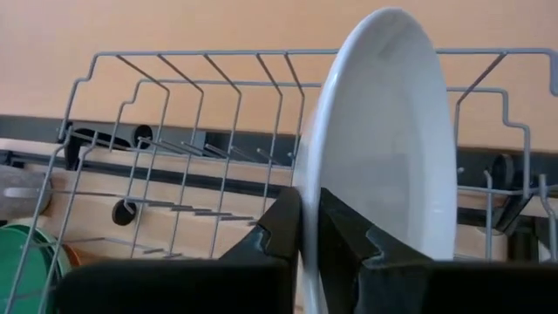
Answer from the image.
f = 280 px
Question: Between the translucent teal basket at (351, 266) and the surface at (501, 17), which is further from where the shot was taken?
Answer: There isn't a translucent teal basket in this view.

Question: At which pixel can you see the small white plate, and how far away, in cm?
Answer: (393, 149), 18 cm

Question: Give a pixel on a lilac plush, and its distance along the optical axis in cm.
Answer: This photo doesn't show any lilac plush.

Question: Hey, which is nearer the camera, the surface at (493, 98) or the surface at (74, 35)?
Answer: That would be the surface at (493, 98).

